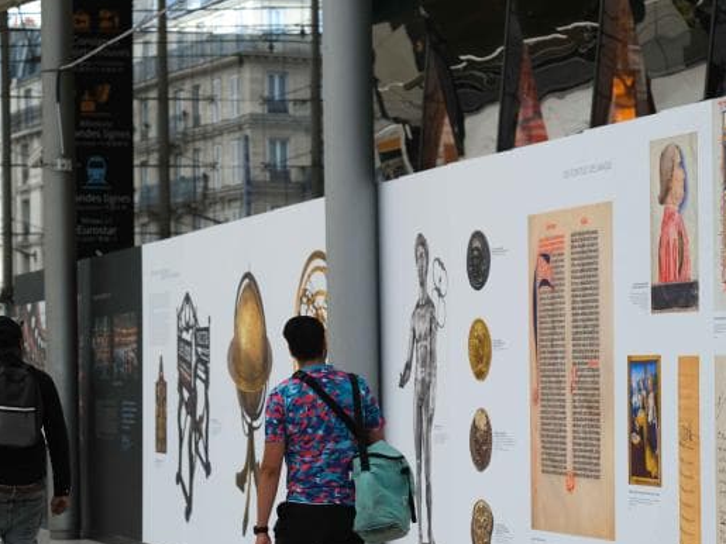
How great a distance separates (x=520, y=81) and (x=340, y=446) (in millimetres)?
8150

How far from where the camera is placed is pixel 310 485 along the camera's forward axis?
296 inches

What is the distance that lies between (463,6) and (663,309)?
856 cm

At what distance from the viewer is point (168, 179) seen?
37370 millimetres

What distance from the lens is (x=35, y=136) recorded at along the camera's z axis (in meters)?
41.6

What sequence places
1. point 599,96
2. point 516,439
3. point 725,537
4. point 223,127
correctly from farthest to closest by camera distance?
point 223,127, point 599,96, point 516,439, point 725,537

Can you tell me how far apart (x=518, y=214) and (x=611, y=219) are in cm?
99

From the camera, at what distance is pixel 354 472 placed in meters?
7.47

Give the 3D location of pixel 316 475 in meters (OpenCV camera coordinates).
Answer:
(-0.18, 0.79, 7.52)

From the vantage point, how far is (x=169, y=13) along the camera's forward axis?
124ft

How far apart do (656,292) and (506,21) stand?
24.8 ft

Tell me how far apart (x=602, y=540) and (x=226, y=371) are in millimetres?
5967

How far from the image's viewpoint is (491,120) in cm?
1582

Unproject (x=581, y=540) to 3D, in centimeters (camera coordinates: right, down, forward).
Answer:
(102, 125, 894)

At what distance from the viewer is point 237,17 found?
3670 centimetres

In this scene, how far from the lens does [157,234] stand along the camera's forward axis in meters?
37.0

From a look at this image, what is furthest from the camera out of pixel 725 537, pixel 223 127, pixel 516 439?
pixel 223 127

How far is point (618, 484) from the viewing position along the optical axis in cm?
861

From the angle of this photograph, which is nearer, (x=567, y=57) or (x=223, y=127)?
(x=567, y=57)

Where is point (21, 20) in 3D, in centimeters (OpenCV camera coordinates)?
(-746, -550, 4229)

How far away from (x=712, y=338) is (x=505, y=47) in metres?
7.94

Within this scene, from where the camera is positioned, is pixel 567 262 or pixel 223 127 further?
pixel 223 127

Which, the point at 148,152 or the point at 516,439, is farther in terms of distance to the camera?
the point at 148,152
